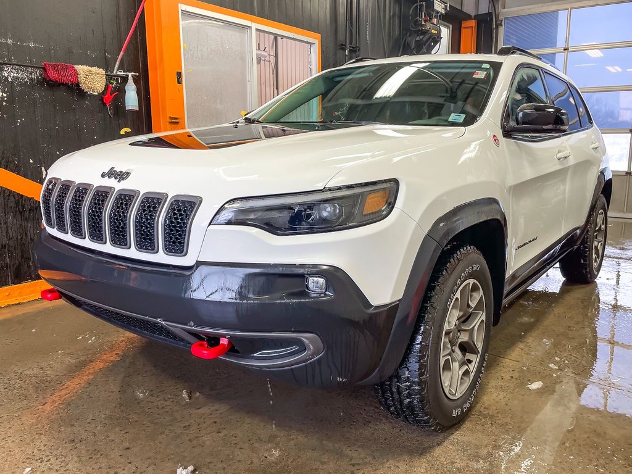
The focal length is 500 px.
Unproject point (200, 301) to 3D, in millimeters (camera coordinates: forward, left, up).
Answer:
(1387, 321, -180)

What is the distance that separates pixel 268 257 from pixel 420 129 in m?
0.97

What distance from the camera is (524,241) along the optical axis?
236cm

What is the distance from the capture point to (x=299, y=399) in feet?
7.11

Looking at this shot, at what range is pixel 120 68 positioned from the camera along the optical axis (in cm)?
404

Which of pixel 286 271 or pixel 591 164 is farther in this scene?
pixel 591 164

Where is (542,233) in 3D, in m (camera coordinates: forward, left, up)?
(2.59, -1.18, 0.02)

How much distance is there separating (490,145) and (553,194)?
0.85 m

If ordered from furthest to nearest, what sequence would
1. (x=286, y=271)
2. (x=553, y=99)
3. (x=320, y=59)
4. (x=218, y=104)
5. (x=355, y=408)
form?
(x=320, y=59) > (x=218, y=104) > (x=553, y=99) > (x=355, y=408) > (x=286, y=271)

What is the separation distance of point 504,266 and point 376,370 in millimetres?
922

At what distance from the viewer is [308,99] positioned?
9.72 feet

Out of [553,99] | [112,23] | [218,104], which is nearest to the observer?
[553,99]

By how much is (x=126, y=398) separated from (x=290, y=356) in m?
1.14

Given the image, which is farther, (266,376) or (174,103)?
(174,103)

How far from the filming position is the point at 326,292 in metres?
1.35

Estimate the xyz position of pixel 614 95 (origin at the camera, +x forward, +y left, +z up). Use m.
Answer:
(8.63, -5.18, 2.46)

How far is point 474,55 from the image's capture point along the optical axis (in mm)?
2654

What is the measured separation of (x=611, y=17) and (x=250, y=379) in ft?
30.8

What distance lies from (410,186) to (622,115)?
29.0ft

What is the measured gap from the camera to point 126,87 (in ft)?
13.1

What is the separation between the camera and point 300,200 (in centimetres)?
139

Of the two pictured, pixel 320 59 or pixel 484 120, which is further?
pixel 320 59

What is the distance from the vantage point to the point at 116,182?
5.36 feet
